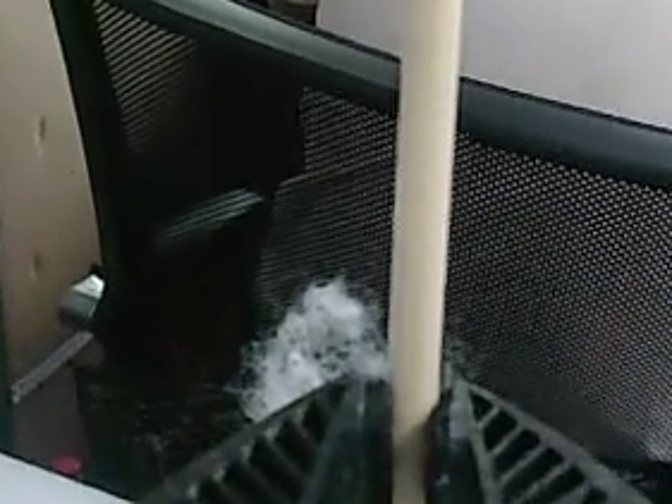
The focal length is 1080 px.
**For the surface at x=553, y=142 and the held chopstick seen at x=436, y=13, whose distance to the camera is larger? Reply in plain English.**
When the surface at x=553, y=142 and the held chopstick seen at x=436, y=13 are compared by camera distance, the farther is the surface at x=553, y=142.

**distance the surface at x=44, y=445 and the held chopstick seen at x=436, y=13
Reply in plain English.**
The distance separating the surface at x=44, y=445 and the held chopstick seen at x=436, y=13 is roughly 1274 mm.

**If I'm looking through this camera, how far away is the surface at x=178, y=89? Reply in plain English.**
The estimated depth of the surface at x=178, y=89 from the camera is 686 mm.

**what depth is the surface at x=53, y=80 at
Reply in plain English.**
Looking through the camera, the surface at x=53, y=80 is about 1219 mm away.

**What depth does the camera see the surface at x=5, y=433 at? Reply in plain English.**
The photo places the surface at x=5, y=433 at a depth of 1350 mm.

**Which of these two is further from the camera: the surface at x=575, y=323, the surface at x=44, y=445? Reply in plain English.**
Between the surface at x=575, y=323 and the surface at x=44, y=445, the greater distance from the camera belongs to the surface at x=44, y=445.

